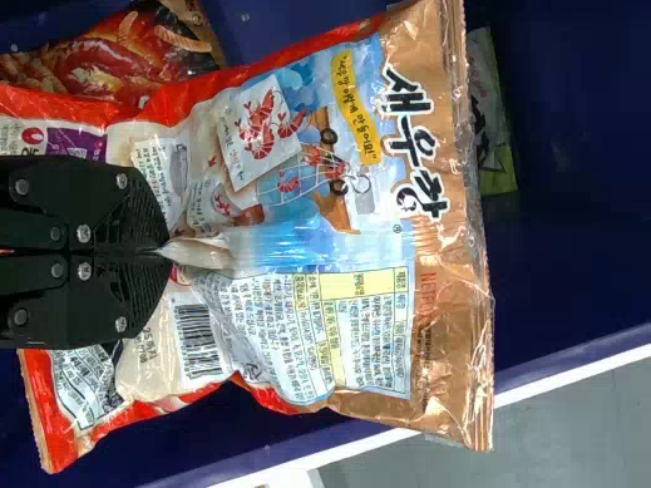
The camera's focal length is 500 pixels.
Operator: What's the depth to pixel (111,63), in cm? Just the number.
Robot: 28.3
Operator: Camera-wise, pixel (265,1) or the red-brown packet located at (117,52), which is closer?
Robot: red-brown packet located at (117,52)
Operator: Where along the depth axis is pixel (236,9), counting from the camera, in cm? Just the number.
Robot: 34.6
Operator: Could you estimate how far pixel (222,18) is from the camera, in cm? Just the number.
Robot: 34.6
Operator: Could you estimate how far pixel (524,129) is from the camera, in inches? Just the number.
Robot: 12.8
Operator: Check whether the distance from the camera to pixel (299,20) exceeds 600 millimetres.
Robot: no
